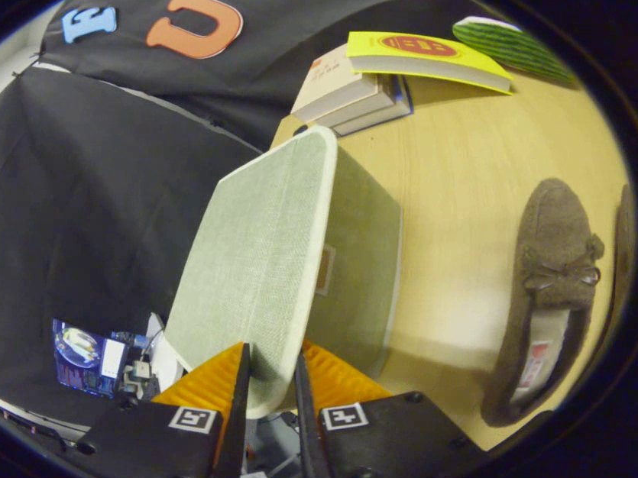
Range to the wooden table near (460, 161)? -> 0.288 m
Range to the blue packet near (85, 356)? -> 0.510 m
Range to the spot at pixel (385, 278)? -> 0.259 m
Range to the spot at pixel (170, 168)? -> 0.803 m
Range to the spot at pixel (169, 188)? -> 0.817 m
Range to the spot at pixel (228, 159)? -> 0.932 m
